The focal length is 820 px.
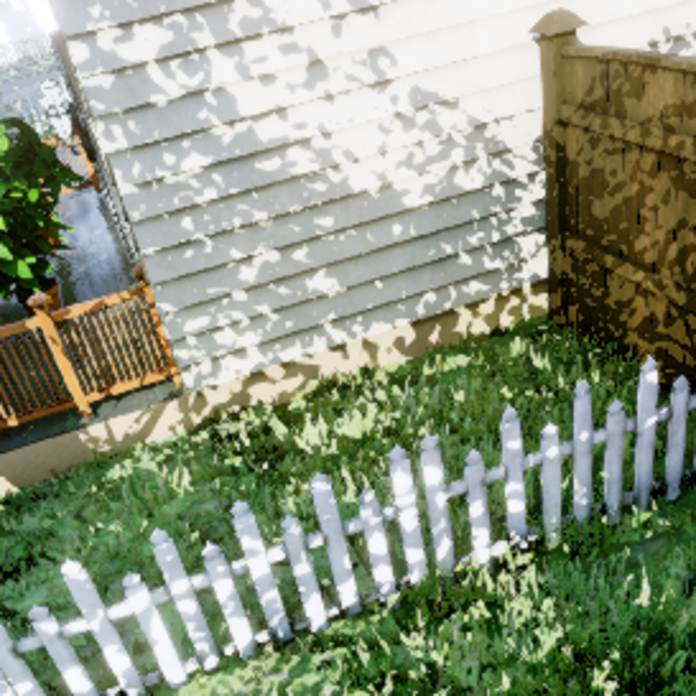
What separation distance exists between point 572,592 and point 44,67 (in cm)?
3679

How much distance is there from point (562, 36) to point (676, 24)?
1349 millimetres

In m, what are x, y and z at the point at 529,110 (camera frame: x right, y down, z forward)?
(1.53, -1.89, 7.40)

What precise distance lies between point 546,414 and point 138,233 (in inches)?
139

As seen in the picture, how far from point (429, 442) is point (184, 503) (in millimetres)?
2609

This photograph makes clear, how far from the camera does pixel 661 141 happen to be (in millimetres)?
5950

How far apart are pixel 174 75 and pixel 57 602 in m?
3.83

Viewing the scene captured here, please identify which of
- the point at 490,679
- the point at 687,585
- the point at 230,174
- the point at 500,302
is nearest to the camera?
the point at 490,679

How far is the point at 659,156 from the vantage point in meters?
6.07

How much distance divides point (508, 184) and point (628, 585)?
4.04 metres

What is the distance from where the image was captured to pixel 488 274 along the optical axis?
7.83 metres

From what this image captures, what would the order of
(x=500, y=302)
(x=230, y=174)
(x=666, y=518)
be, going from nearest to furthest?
(x=666, y=518) < (x=230, y=174) < (x=500, y=302)

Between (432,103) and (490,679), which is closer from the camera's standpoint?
(490,679)

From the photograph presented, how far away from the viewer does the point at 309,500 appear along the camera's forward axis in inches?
236

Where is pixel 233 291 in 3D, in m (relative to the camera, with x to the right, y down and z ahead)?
(-0.95, -0.40, 7.09)

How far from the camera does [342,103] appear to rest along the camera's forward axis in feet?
22.5

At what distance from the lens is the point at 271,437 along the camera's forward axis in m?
7.03

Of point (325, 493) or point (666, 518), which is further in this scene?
point (666, 518)

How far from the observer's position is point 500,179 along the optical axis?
752cm

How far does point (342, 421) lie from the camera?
7.14 metres

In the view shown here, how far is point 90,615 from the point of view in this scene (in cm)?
427

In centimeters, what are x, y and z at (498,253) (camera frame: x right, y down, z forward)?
(139, -78, 778)

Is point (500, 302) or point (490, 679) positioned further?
point (500, 302)
